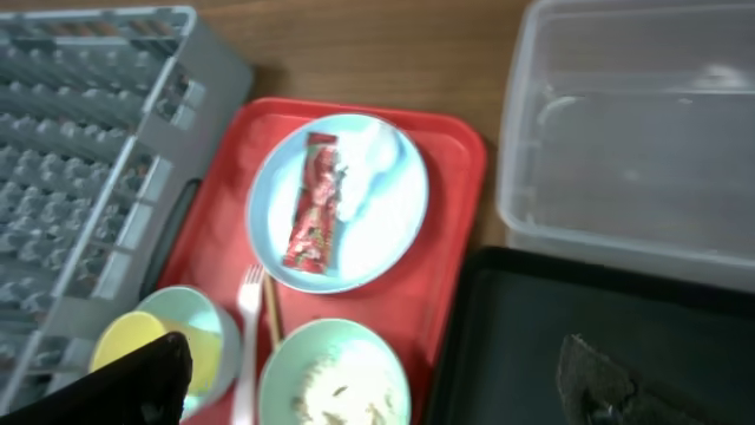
Question: how far left-right is the black tray at 532,342 relative to the hand
Use centimeters.
Answer: The left/right gap between the gripper fingers and the black tray at 532,342 measures 12.3 cm right.

Question: How far must you still advance to be level with the black tray at 532,342, in centimeters?
Answer: For the fingertips to be even with the black tray at 532,342, the arm must advance 15.7 cm.

Question: Please estimate the fingertips' distance from the tub at 638,130. Use centimeters.
Answer: Measured at the fingertips, my distance to the tub at 638,130 is 34.0 cm.

